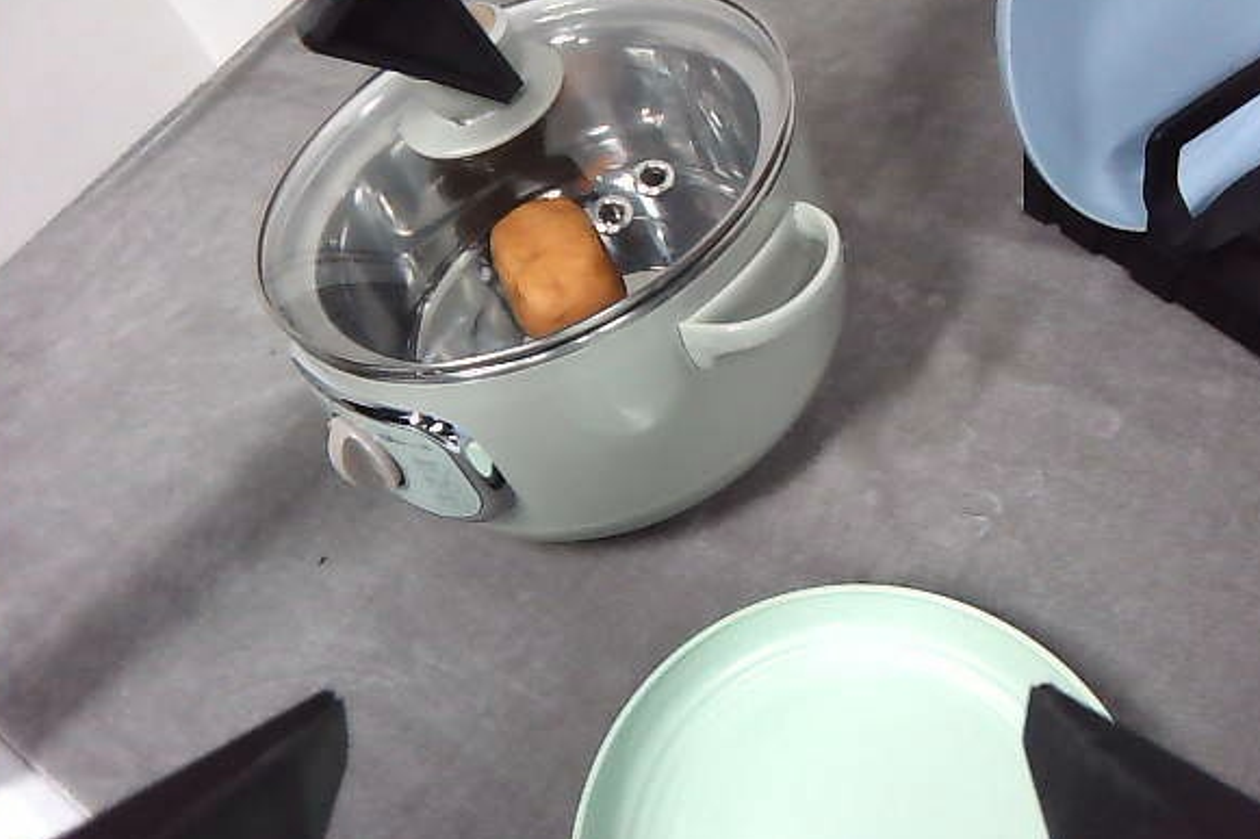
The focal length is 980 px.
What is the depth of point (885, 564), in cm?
41.5
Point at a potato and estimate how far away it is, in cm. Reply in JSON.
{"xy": [556, 263], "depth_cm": 43.6}
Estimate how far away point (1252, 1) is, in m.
0.433
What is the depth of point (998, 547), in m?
0.406
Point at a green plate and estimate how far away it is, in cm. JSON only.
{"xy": [842, 811], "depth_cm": 35.9}
